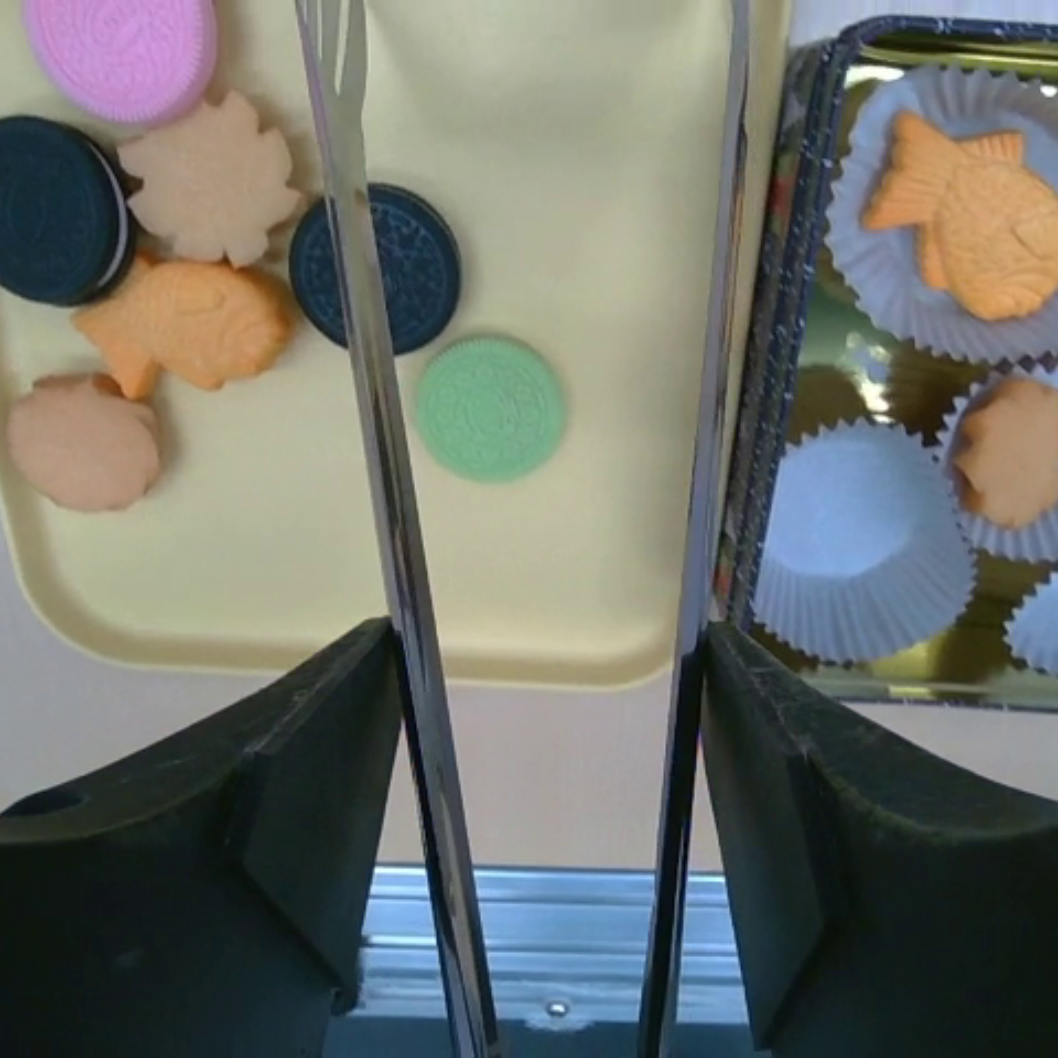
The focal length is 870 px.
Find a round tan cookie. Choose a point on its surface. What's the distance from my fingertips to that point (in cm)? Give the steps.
Where the fingertips would meet: at (549, 635), depth ~ 14.9 cm
Round tan cookie: at (84, 446), depth ~ 25.0 cm
Forward = object depth - fingertip depth = 25.0 - 14.9 = 10.1 cm
Right of the fingertips ~ -14.0 cm
Down from the fingertips ~ -4.4 cm
Total distance = sqrt(forward**2 + right**2 + down**2) = sqrt(10.1**2 + (-14.0)**2 + (-4.4)**2) = 17.8 cm
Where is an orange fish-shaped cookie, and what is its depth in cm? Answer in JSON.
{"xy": [990, 225], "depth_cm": 21.8}
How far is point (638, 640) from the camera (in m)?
0.297
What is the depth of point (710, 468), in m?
0.254
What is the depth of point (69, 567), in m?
0.283
